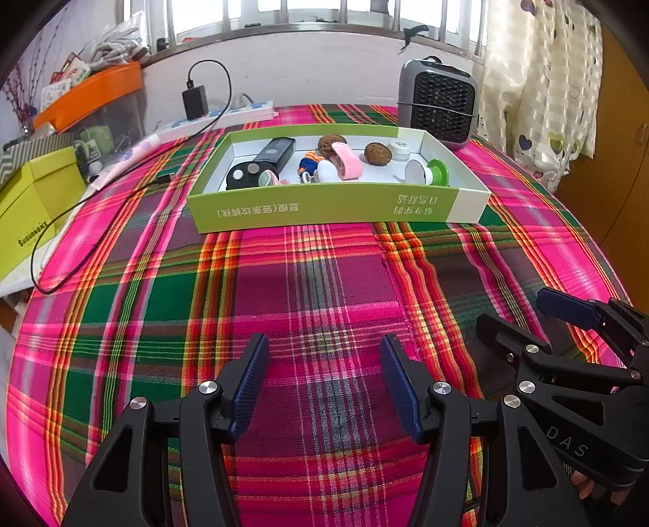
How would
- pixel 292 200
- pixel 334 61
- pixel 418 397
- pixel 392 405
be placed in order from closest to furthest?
pixel 418 397 < pixel 392 405 < pixel 292 200 < pixel 334 61

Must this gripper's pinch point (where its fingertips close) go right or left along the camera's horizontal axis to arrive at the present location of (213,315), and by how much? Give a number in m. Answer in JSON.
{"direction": "left", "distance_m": 0.064}

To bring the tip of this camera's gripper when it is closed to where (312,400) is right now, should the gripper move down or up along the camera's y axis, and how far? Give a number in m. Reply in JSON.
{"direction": "down", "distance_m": 0.024}

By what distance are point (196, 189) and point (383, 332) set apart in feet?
0.539

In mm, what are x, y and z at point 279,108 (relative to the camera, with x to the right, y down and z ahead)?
(-97, -362, 447)

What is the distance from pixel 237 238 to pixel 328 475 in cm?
15.9

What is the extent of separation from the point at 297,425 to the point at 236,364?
0.134ft

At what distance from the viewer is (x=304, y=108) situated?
43.8 centimetres

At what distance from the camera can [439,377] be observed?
0.364 ft

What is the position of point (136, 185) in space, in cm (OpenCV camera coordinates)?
(-25.0, -12.0, 24.7)

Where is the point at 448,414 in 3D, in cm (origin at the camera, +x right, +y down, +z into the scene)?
(3.8, 4.3, 6.1)

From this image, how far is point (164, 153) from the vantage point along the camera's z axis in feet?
1.035

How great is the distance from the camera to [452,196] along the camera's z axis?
0.166 m

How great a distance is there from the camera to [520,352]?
3.38 inches

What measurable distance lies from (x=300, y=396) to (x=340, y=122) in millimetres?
411

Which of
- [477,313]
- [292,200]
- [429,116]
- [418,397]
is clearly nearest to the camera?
[418,397]

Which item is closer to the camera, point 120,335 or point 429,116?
point 120,335

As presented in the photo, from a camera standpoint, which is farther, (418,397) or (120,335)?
(120,335)

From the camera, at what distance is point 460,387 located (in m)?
0.107

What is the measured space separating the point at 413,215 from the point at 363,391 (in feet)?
0.441

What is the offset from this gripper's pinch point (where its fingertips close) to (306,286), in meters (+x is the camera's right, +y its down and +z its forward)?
(-0.011, -0.028, 0.018)

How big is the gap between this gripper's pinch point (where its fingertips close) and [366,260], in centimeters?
6.1

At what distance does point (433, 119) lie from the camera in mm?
268

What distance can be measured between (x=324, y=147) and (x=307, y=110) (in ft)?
0.918

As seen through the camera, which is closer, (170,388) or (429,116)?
(170,388)

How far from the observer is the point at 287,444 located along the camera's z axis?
9.2 cm

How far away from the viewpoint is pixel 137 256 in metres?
0.166
